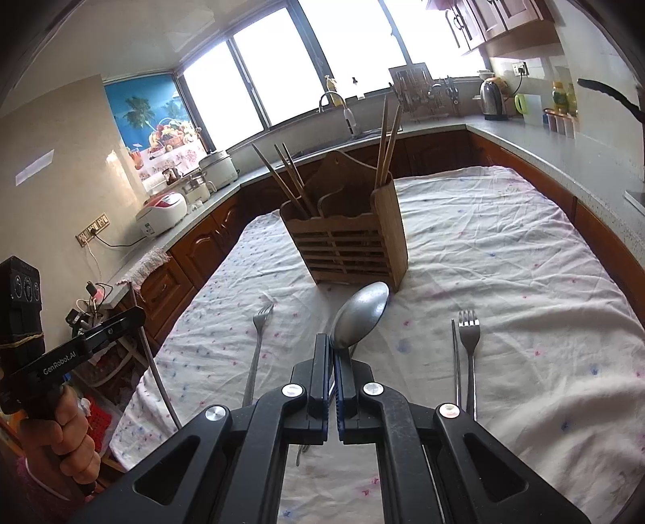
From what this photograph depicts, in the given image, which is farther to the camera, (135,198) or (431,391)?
(135,198)

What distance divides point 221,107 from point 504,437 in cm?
267.9

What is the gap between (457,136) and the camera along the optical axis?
1.011 metres

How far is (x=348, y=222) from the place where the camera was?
29.1cm

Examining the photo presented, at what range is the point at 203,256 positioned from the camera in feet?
3.993

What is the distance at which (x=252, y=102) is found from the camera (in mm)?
1744

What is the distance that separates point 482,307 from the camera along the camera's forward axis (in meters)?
0.250

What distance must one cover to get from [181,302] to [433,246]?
112.7cm

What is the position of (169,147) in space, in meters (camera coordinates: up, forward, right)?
(1.127, 1.623, -1.379)

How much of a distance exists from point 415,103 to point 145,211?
180.5cm

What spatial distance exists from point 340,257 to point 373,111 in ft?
5.535

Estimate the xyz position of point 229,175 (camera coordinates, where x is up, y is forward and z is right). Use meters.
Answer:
(0.802, 1.741, -0.773)

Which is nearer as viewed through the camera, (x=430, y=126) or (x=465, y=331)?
(x=465, y=331)

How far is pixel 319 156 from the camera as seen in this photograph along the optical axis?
4.209ft

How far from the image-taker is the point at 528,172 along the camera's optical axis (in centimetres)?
48.1

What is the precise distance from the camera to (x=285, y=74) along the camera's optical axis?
154.5 cm

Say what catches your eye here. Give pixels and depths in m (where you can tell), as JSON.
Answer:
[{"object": "thin metal chopstick", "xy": [159, 383]}, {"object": "rice cooker", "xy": [161, 213], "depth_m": 1.172}, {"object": "steel spoon", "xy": [360, 314], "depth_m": 0.107}, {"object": "slatted wooden utensil holder", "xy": [347, 246], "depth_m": 0.320}]

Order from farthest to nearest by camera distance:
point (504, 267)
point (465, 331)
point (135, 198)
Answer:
1. point (135, 198)
2. point (504, 267)
3. point (465, 331)
